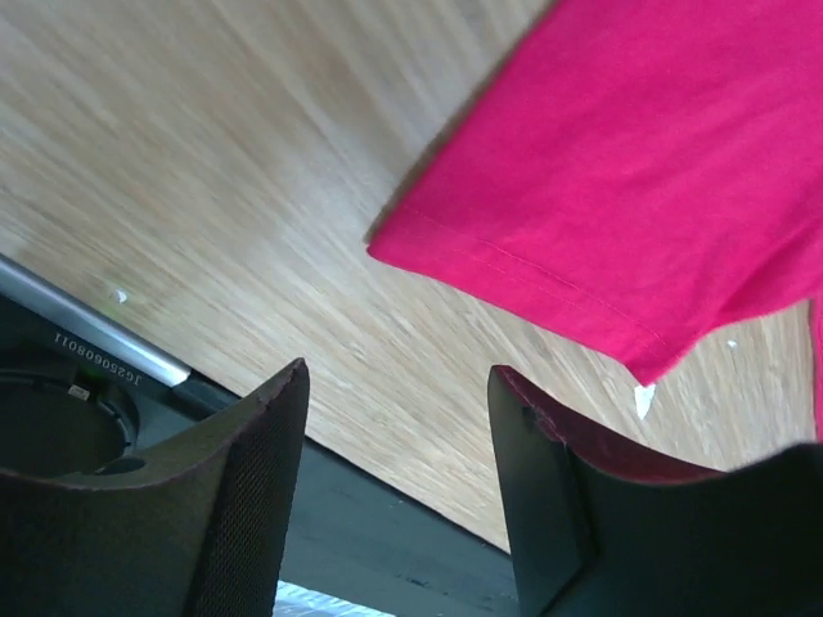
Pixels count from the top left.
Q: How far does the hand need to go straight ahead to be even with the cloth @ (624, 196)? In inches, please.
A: 2.7 inches
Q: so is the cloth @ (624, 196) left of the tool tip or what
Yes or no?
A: no
